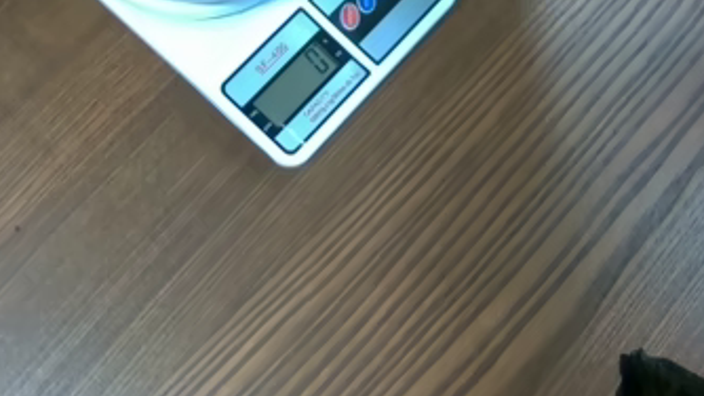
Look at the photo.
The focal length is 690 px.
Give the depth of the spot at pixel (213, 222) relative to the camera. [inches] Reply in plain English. 14.9 inches or so.
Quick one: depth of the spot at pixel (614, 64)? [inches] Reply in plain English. Maybe 16.6 inches.
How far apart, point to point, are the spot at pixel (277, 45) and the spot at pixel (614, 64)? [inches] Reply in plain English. My estimate is 8.1 inches.
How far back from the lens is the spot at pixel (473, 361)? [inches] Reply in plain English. It's 15.1 inches away.
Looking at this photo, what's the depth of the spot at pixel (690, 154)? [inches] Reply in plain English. Depth: 16.5 inches.
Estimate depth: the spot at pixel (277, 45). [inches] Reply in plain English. 14.8 inches.
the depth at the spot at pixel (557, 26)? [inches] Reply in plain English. Roughly 16.6 inches from the viewpoint.
